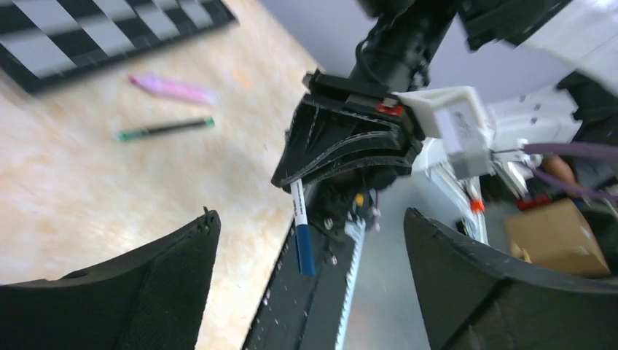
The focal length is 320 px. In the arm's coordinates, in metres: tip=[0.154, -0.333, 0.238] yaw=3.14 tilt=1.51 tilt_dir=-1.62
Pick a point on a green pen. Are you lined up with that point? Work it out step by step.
Green pen: at (149, 131)
Spot straight below the gripper: (165, 305)
Gap right in the image ≈ -0.067 m
Gap up in the image ≈ 0.168 m
Image right, in the arm's axes = (cos(yaw), sin(yaw)) = (cos(3.14), sin(3.14)) = (-1.000, 0.002)
Image up, in the arm's axes = (-sin(yaw), cos(yaw)) = (-0.002, -1.000)
Move = gap right × image right + gap up × image up = -0.067 × (-1.000, 0.002) + 0.168 × (-0.002, -1.000) = (0.067, -0.168) m
Goal = tip + move = (0.154, -0.333) + (0.067, -0.168) = (0.221, -0.501) m
Distance to move = √(0.067² + (-0.168)²) = 0.181 m
Lined up (within 0.02 m)? 0.181 ≥ 0.02, so no
